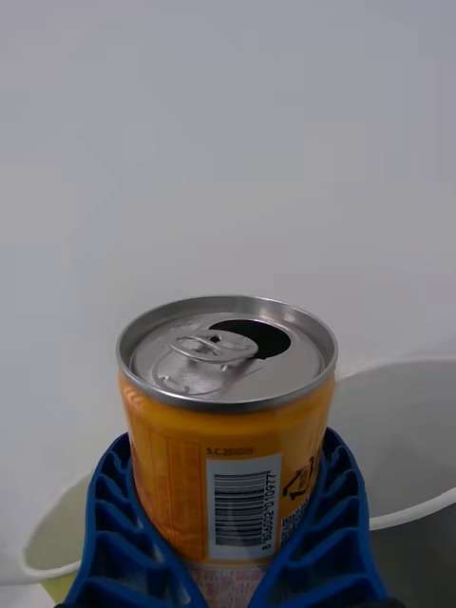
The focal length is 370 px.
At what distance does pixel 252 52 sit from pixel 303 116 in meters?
0.079

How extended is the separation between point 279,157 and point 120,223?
195 millimetres

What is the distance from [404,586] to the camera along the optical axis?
0.200m

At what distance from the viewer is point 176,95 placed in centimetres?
38.7

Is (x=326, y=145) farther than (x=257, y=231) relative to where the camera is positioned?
No

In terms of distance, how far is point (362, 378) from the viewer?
0.362 meters

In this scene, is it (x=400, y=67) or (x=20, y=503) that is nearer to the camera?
(x=400, y=67)

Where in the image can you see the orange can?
(229, 427)

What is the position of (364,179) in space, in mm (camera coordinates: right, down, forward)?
(127, -116, 341)

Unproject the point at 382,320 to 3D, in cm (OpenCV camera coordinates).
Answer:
(14.5, 1.5, 34.6)

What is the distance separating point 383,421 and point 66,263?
0.398 meters

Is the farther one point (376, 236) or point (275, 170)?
point (275, 170)

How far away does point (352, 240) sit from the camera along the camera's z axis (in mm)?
348

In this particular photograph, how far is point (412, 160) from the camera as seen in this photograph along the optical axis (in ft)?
1.062

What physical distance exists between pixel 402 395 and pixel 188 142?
1.082ft

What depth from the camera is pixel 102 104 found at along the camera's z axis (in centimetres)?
41.3

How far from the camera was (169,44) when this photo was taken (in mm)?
377

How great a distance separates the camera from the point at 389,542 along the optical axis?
0.190 metres
